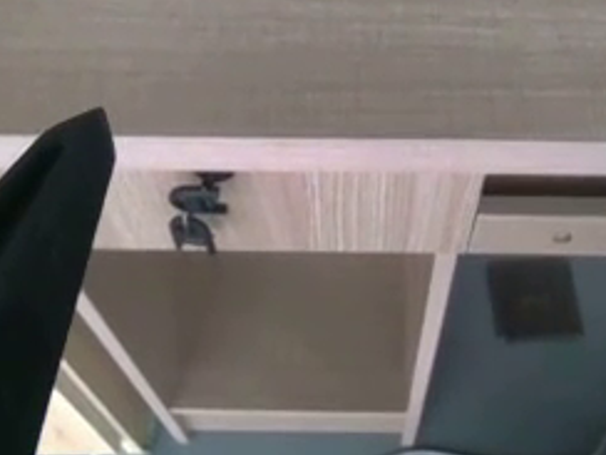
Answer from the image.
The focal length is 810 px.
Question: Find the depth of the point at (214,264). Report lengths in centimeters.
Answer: 101.9 cm.

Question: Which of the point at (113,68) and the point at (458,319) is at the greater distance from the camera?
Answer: The point at (458,319).

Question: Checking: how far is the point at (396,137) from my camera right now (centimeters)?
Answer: 38.0 cm.

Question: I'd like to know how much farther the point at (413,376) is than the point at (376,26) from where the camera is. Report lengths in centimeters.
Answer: 38.7 cm.

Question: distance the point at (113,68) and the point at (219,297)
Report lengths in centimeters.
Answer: 61.2 cm.

